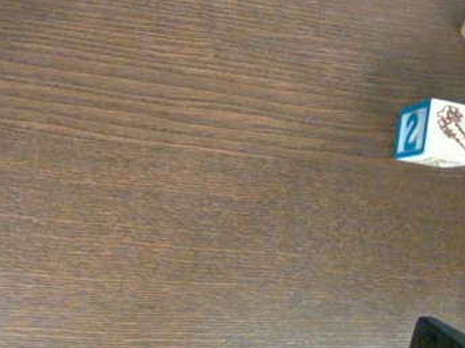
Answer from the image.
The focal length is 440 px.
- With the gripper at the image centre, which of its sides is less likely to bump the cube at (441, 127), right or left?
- Left.
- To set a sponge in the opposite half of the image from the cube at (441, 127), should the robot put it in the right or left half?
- Left.
